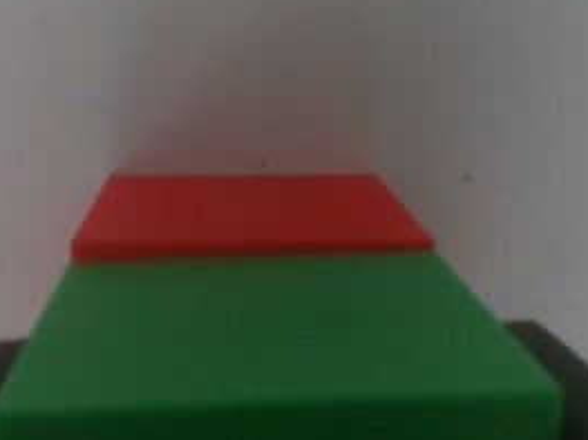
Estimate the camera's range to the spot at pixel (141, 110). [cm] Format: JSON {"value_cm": 17.6}
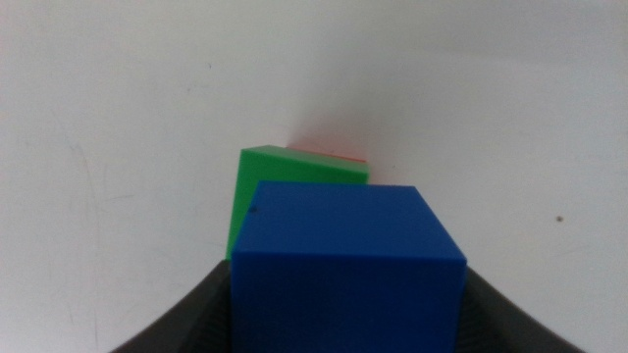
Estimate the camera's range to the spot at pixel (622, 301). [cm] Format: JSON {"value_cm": 24.9}
